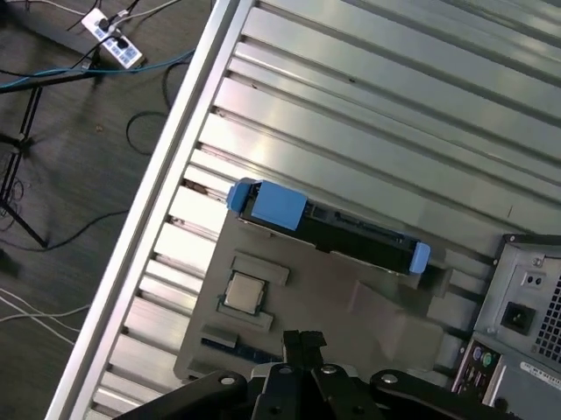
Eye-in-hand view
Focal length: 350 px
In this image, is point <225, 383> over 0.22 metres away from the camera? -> no
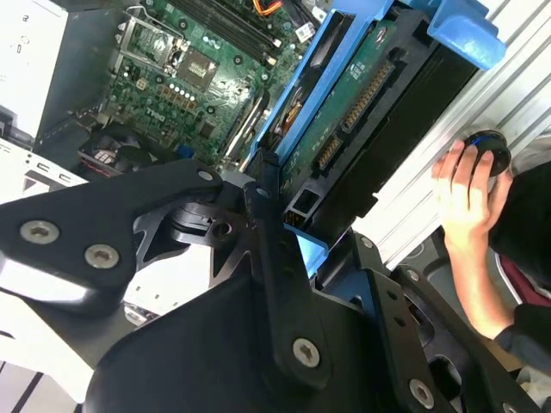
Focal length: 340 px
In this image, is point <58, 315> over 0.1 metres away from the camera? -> no
